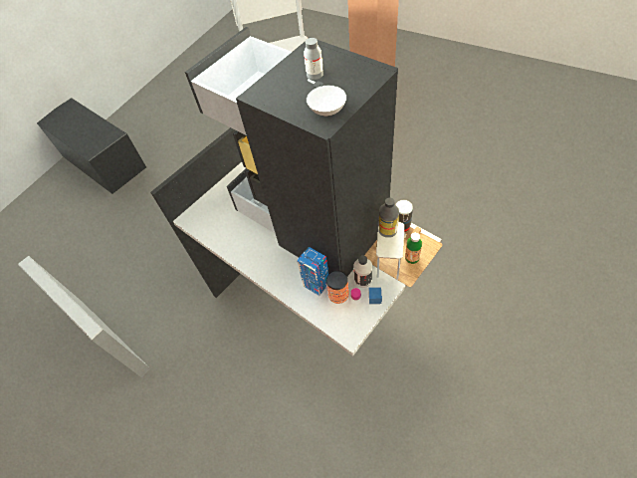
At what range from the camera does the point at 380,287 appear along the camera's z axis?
1546mm

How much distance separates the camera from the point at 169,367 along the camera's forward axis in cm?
220.7

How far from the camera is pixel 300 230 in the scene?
4.939 ft

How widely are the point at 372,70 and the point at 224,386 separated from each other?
1.604m

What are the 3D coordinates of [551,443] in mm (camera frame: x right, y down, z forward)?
(976, 855, 1868)

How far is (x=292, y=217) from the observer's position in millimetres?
1471

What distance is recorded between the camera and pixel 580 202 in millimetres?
2543

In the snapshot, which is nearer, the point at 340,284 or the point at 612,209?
the point at 340,284

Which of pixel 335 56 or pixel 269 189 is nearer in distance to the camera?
pixel 335 56

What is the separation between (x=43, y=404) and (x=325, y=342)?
4.587 ft

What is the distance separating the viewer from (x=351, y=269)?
5.338ft

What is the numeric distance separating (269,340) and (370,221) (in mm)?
992

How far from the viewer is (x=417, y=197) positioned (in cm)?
267.0

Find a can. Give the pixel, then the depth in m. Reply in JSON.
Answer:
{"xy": [337, 287], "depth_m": 1.485}

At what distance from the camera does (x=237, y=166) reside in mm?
1999

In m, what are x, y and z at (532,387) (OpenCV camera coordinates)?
(0.960, 0.666, 2.000)

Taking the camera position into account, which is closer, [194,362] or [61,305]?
[61,305]

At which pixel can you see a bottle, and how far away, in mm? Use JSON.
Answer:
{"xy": [362, 272], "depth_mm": 1515}

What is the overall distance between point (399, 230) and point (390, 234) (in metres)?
0.047

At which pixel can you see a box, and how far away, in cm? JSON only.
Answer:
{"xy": [314, 270], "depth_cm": 144.9}
